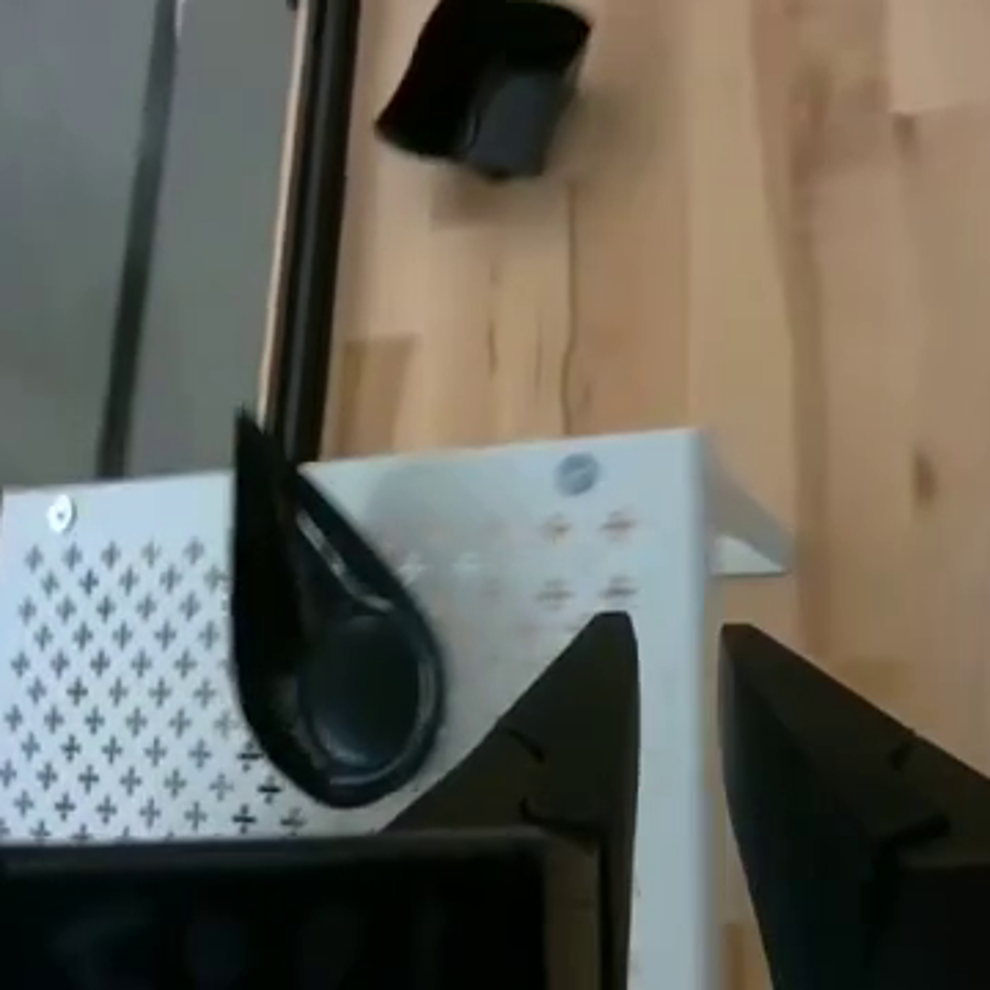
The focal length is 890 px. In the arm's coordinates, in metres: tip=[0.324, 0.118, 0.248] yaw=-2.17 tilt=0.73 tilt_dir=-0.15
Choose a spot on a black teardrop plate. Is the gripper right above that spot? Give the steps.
Black teardrop plate: at (334, 647)
Where the gripper would land: (875, 734)
Gap right in the image: about -0.106 m
Gap up in the image: about 0.015 m
Image right, in the arm's axes = (cos(yaw), sin(yaw)) = (cos(-2.17), sin(-2.17)) = (-0.564, -0.826)
Image up, in the arm's axes = (-sin(yaw), cos(yaw)) = (0.826, -0.564)
Move = gap right * image right + gap up * image up = -0.106 * (-0.564, -0.826) + 0.015 * (0.826, -0.564) = (0.072, 0.079) m
Target = tip + move = (0.324, 0.118) + (0.072, 0.079) = (0.396, 0.197) m
Length of the move = sqrt(0.072^2 + 0.079^2) = 0.107 m
Lined up (within 0.02 m)? 0.107 >= 0.02, so no
